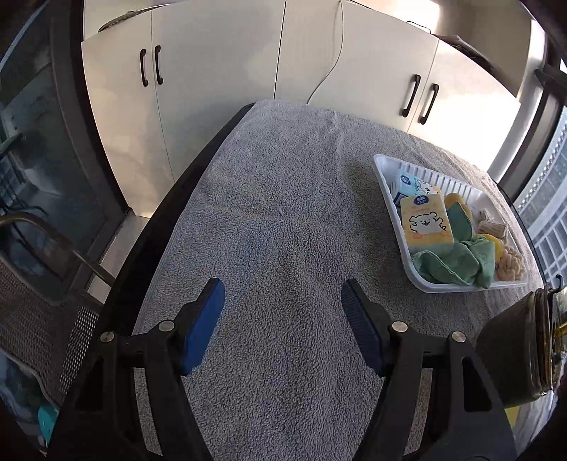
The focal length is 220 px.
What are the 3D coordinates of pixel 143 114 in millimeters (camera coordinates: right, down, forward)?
(-469, -383, 565)

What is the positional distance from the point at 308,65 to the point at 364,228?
1.456 ft

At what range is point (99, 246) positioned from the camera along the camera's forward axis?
84.5 centimetres

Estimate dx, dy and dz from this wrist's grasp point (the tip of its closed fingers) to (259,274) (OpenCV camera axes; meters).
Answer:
(-0.017, 0.003, 0.040)

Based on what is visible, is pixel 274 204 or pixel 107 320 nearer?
pixel 107 320

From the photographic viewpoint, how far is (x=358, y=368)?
0.13 meters

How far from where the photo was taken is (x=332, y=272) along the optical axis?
0.18 metres

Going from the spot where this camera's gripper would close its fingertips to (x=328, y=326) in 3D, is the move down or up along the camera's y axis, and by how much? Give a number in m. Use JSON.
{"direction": "down", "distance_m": 0.038}

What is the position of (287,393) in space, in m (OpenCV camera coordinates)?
(0.004, 0.110, 0.114)

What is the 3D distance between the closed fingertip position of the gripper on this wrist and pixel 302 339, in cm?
4.8

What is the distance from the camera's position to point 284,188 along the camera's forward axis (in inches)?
9.37

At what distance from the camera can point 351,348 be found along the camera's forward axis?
138 millimetres

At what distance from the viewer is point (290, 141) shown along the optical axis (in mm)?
310

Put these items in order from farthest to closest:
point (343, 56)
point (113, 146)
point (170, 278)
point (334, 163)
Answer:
point (113, 146) > point (343, 56) > point (334, 163) > point (170, 278)

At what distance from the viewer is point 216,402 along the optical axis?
0.343 ft

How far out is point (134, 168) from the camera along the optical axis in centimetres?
76.9

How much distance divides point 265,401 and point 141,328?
10.4 cm

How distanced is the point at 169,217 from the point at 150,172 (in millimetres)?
757

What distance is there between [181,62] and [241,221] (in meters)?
0.56

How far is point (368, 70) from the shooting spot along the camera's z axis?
399 mm

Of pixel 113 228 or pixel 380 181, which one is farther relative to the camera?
pixel 113 228

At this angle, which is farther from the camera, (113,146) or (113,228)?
(113,228)

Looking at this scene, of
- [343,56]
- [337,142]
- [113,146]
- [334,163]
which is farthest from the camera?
[113,146]

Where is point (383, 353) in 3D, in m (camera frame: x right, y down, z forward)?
(0.036, 0.044, 0.061)

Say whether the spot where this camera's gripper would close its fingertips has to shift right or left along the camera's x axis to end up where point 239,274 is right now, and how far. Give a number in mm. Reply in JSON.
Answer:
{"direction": "left", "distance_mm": 33}

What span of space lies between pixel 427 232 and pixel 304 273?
0.407 feet

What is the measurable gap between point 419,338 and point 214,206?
0.20 meters
